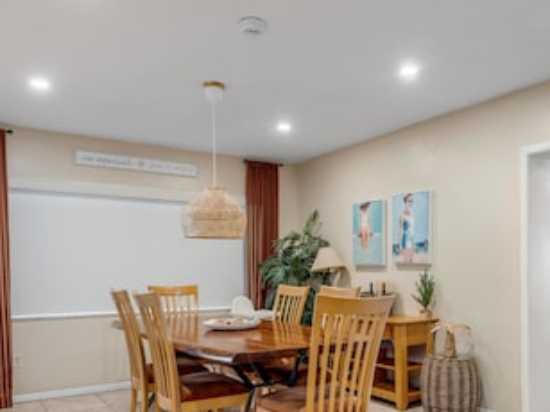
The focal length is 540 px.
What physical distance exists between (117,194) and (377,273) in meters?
2.71

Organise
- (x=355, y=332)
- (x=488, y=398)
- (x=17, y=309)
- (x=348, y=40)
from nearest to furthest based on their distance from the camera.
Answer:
(x=355, y=332), (x=348, y=40), (x=488, y=398), (x=17, y=309)

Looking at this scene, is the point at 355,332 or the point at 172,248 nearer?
the point at 355,332

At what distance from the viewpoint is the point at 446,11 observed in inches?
113

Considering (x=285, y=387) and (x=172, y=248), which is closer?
(x=285, y=387)

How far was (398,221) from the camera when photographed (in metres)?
5.07

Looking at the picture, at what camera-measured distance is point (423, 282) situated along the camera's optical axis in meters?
4.60

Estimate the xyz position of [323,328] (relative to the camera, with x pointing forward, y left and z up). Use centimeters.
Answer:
(267, -25, -62)

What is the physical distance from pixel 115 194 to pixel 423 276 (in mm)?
3146

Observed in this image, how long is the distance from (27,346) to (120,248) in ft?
4.05

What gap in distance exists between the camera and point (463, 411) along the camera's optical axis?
150 inches

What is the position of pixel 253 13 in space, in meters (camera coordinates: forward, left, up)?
(3.01, 0.09, 0.99)

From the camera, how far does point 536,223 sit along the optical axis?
3.79 metres

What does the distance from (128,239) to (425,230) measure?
301 centimetres

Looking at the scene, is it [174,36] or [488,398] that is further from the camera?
[488,398]

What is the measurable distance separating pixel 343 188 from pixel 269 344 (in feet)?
10.5

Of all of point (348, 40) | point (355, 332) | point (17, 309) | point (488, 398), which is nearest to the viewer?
point (355, 332)

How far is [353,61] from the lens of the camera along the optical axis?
141 inches

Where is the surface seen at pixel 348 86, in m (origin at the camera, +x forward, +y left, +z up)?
(4.04, -0.55, 0.85)

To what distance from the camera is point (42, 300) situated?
534 cm

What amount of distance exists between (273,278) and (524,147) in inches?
120

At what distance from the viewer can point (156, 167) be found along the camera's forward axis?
5.94m

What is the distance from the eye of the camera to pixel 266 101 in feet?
14.5
